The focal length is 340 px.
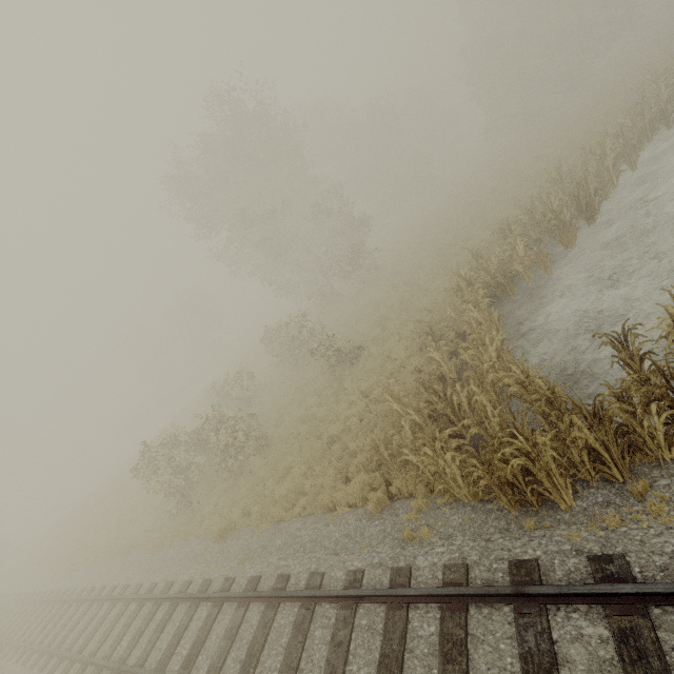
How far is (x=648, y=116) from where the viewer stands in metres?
15.3

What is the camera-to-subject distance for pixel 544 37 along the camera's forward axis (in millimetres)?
33344

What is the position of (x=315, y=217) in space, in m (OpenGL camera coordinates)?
(-1.69, 9.34, -26.33)

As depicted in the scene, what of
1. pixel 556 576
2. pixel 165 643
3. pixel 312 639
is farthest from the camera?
pixel 165 643

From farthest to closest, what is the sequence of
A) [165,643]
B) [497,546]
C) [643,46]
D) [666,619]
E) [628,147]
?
[643,46], [628,147], [165,643], [497,546], [666,619]

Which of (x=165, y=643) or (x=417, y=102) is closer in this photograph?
(x=165, y=643)

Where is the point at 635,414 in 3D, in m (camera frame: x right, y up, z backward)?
(4.36, -1.13, -4.92)

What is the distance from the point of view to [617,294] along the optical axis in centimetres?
931

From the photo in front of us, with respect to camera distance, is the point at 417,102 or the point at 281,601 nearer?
the point at 281,601

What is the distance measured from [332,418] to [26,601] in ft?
62.3

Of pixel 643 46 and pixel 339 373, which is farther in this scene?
pixel 643 46

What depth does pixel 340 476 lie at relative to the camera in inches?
391

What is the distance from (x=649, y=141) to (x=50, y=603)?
3468 centimetres

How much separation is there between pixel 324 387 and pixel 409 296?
22.8 feet

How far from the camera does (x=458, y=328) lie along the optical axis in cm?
1250
